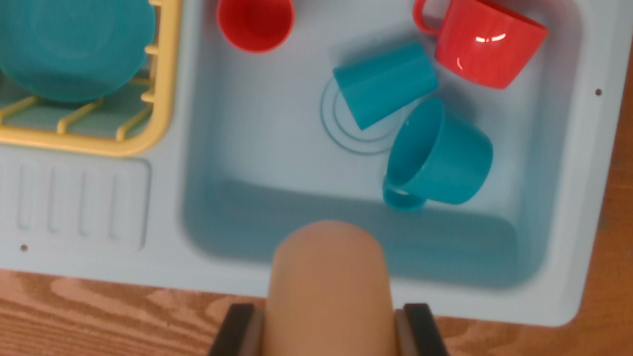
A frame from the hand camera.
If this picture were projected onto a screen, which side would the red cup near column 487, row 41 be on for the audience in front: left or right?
right
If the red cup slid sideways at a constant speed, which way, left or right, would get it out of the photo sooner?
right
